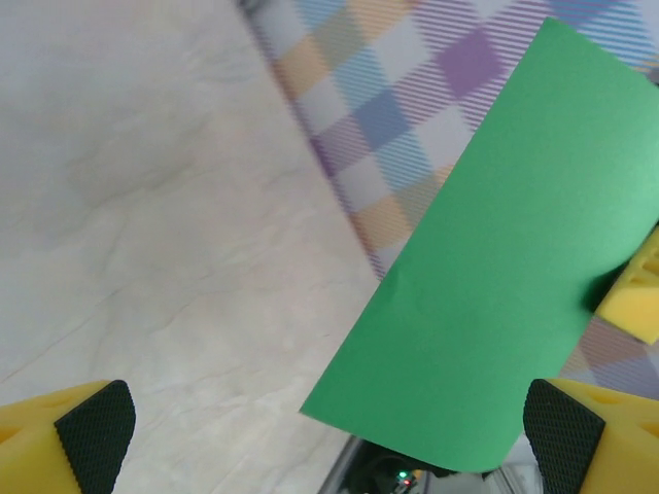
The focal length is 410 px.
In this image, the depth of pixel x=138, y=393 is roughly 0.320 m.
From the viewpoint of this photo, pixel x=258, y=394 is 0.419 m away.
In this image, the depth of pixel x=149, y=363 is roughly 0.337 m.
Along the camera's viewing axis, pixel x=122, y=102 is 0.426 m out.
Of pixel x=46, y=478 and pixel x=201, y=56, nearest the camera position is pixel x=46, y=478.
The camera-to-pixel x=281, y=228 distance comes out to 0.572 m.
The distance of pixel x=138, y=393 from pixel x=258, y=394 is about 0.132 m.
